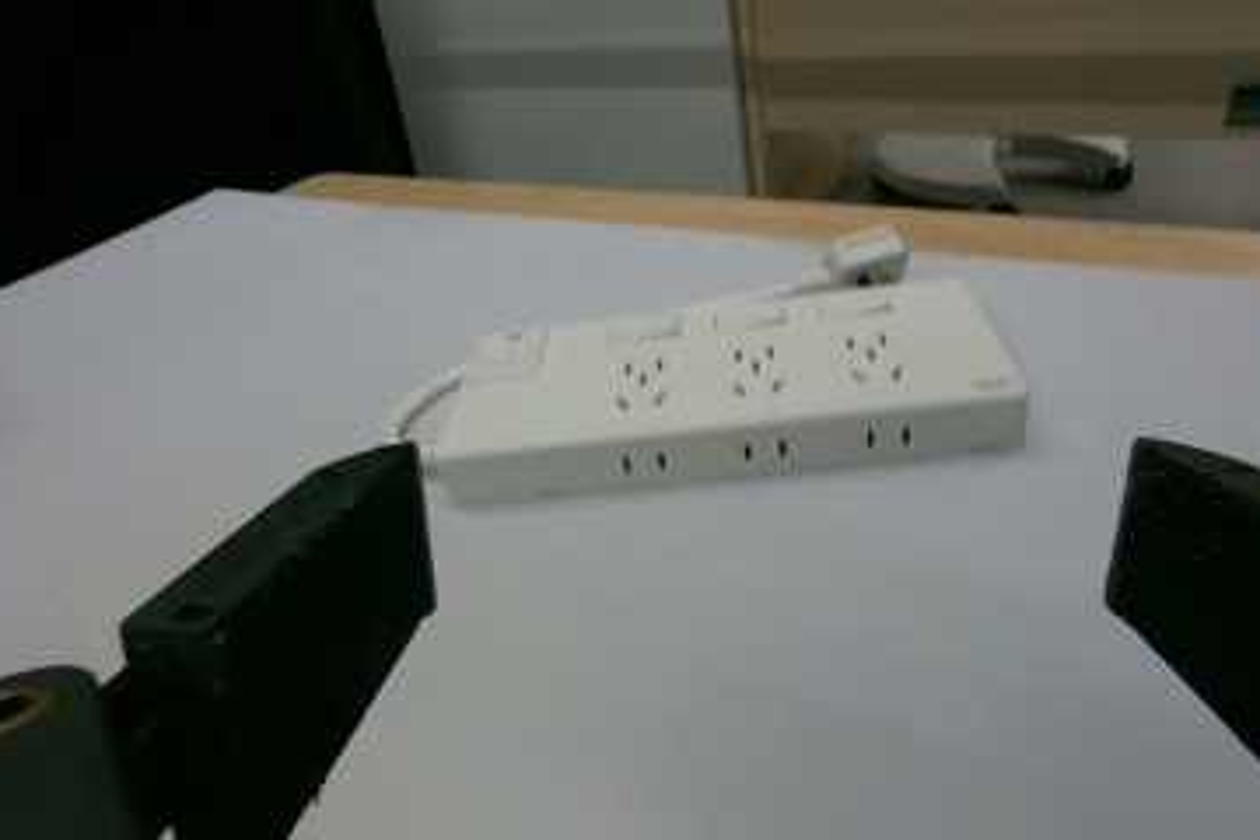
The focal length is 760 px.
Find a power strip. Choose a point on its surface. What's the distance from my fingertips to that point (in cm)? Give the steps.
Where the fingertips would meet: pixel (762, 463), depth: about 11.2 cm
Power strip: pixel (743, 397), depth: about 27.9 cm
Forward = object depth - fingertip depth = 27.9 - 11.2 = 16.7 cm
Right of the fingertips: about 0.6 cm
Down from the fingertips: about -1.5 cm
Straight-line distance = sqrt(forward^2 + right^2 + down^2) = sqrt(16.7^2 + 0.6^2 + (-1.5)^2) = 16.8 cm
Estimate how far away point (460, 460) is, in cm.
27.5
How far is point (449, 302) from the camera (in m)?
0.42
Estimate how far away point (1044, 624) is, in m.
0.21
